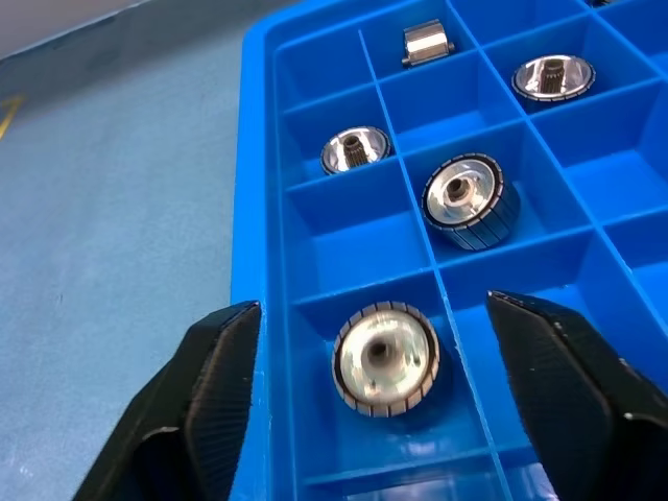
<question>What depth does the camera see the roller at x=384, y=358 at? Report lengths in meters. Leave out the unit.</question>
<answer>0.137</answer>
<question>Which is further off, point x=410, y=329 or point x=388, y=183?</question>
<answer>point x=388, y=183</answer>
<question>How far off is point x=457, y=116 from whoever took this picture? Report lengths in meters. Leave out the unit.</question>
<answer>0.213</answer>
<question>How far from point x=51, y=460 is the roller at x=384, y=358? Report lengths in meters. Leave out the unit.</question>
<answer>0.186</answer>
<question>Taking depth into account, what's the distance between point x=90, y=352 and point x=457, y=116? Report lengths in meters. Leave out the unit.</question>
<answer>0.245</answer>
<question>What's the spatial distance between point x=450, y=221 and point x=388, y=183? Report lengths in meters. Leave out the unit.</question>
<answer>0.034</answer>
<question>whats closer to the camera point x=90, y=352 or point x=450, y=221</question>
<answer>point x=450, y=221</answer>
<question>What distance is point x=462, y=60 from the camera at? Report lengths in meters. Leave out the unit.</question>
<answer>0.192</answer>
